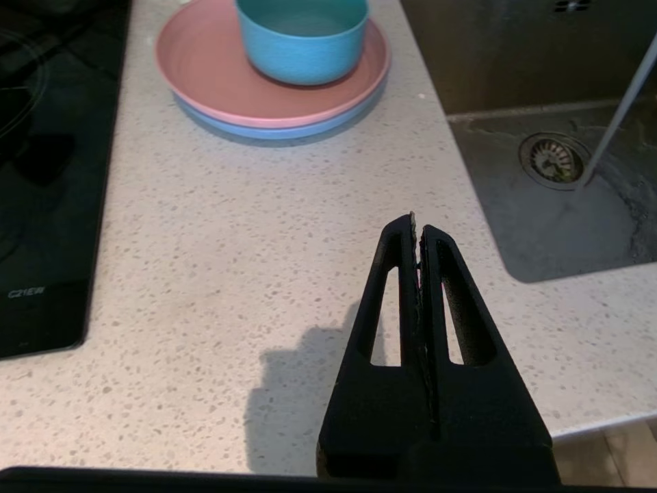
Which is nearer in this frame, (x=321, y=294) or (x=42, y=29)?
(x=321, y=294)

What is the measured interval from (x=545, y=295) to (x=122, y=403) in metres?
0.25

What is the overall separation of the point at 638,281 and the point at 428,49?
0.43 metres

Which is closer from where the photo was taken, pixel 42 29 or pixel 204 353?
pixel 204 353

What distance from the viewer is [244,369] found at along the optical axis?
252 millimetres

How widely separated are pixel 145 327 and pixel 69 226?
0.09m

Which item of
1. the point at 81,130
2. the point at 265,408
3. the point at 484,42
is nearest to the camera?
the point at 265,408

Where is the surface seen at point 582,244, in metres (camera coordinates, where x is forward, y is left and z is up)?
(0.548, -0.329, 0.003)

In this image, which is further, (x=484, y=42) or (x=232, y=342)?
(x=484, y=42)

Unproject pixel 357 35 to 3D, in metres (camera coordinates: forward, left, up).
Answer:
(0.345, -0.024, 0.161)

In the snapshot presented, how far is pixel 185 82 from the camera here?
0.36 metres

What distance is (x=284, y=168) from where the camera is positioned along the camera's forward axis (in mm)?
333

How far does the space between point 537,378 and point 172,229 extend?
0.802ft

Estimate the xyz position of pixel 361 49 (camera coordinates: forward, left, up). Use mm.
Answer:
(369, -29, 161)

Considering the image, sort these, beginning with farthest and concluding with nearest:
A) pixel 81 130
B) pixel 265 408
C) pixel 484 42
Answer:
1. pixel 484 42
2. pixel 81 130
3. pixel 265 408

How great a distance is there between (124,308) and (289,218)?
0.11m

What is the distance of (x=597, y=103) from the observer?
26.81 inches

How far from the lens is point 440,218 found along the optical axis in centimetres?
30.6

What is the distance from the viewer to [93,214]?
31.0cm

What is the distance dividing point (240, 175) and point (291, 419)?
0.573 feet

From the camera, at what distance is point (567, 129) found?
66.1cm

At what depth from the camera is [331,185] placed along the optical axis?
323mm

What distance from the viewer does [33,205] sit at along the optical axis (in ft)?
1.04
